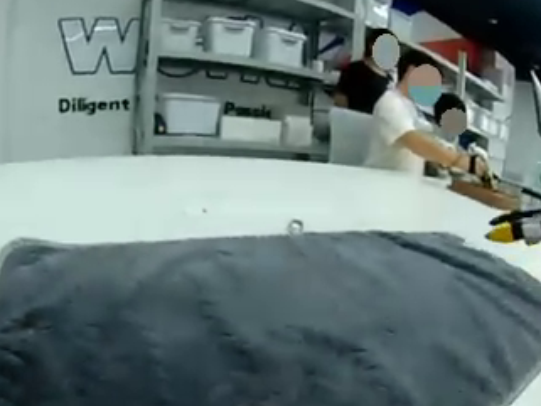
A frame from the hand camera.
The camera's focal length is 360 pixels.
Question: Depth of point [80, 51] from the viewer? A rough figure will do. Don't use digits.
Answer: two hundred twenty centimetres

Question: What is the depth value of point [307, 66]? A rough figure will do. Don't use digits.
Answer: three hundred twelve centimetres

Question: Which has the lower depth value, point [98, 337] or point [214, 312]?
Answer: point [98, 337]

Question: Work out how far point [339, 37] is from point [307, 66]. A rough figure will do. Don't use digits.
Answer: fifty-four centimetres

Question: depth from camera for point [339, 37]
A rough figure will do. Don't use digits.
Answer: three hundred twenty-four centimetres

Question: Tell which is farther away: point [36, 310] or point [5, 352].
Answer: point [36, 310]

